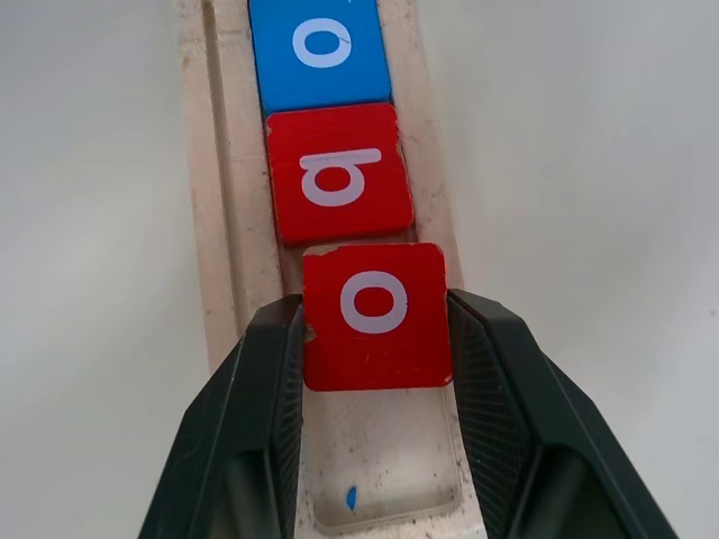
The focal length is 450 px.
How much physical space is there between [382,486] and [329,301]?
0.044 m

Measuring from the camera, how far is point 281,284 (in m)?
0.108

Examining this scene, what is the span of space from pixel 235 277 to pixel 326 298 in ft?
0.088

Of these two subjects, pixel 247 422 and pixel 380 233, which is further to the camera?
pixel 380 233

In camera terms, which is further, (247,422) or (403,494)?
(403,494)

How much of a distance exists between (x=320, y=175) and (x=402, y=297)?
34 mm

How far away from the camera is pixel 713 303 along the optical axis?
0.394 feet

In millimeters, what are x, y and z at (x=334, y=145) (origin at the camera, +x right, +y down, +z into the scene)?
(-4, -29, 102)

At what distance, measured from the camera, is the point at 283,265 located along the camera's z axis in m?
0.107

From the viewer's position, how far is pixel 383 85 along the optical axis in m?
0.106

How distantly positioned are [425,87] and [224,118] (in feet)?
0.166

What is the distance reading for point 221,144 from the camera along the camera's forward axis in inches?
4.24

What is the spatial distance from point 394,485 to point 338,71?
0.321ft

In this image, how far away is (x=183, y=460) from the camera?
5.8 centimetres

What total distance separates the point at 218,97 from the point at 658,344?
5.19 inches

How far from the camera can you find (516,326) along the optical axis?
2.94 inches

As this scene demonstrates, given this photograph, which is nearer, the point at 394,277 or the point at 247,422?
the point at 247,422

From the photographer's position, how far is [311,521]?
3.80 inches

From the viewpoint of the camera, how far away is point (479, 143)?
4.98 inches

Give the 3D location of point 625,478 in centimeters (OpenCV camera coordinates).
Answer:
(3.5, 2.7, 5.6)

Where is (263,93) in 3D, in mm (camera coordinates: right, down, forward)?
(-21, -41, 103)
